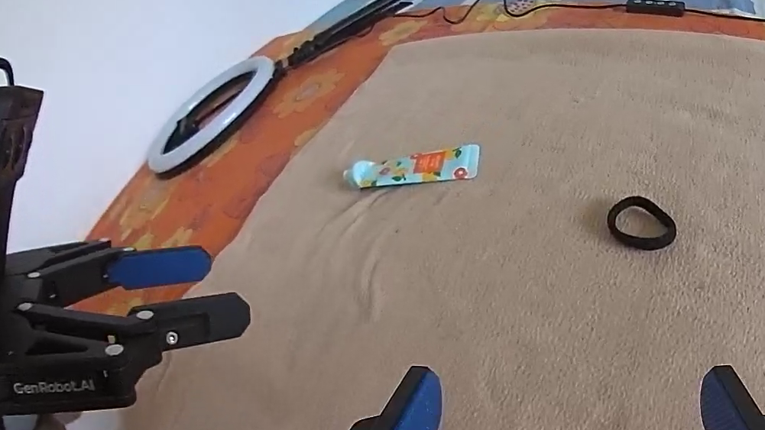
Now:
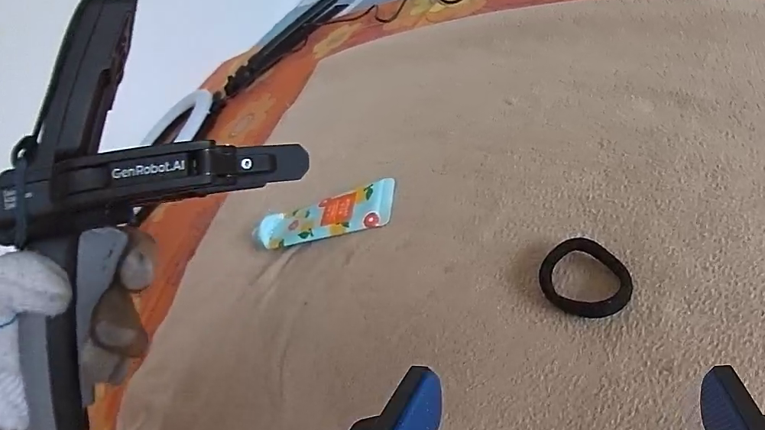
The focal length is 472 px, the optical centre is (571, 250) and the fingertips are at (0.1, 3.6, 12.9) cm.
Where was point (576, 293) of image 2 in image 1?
[636, 231]
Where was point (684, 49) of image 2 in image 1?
[715, 76]
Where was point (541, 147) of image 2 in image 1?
[603, 135]
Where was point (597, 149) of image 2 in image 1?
[648, 141]
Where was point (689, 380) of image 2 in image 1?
[715, 296]
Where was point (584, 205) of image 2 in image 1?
[638, 178]
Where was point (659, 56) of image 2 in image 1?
[696, 79]
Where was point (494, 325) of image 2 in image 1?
[567, 253]
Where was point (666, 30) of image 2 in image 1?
[702, 61]
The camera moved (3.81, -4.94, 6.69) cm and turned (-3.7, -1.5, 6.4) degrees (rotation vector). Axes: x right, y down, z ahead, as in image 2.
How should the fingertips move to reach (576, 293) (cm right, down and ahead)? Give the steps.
In image 1: (636, 231)
Lens distortion: small
Corrected for the turn = (636, 231) rotated by (3.7, 1.5, -6.4) degrees = (645, 192)
Parallax in y = 192 - 293 = -101 px
Pixels from centre = 192 - 250 = -58 px
Depth = (focal length · move down - pixels from centre · move ahead) / parallax = (472 · (-4.94) - (-58) · 6.69) / (-101) = (-2331.68 - (-388.02)) / (-101) = -1943.66 / (-101) = 19.2 cm
Right of the camera = (x - centre x) · depth / focal length = (576 - 571) · 19.2 / 472 = 0.2 cm
Down from the camera = (y - centre y) · depth / focal length = (293 - 250) · 19.2 / 472 = 1.7 cm
From the fingertips = (right, down, depth) - fingertips = (0.2, 1.7, 19.2) - (0.1, 3.6, 12.9) = (0.1, -1.9, 6.3) cm
Is that point where the fingertips would close? no
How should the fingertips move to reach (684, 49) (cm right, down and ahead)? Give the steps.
In image 1: (715, 76)
Lens distortion: too large to triangulate
Depth ≈ 28.1 cm
Right of the camera ≈ 7.4 cm
Down from the camera ≈ -13.1 cm
From the fingertips = (right, down, depth) - fingertips = (7.4, -13.1, 28.1) - (0.1, 3.6, 12.9) = (7.3, -16.7, 15.2) cm
Is that point where the fingertips would close? no
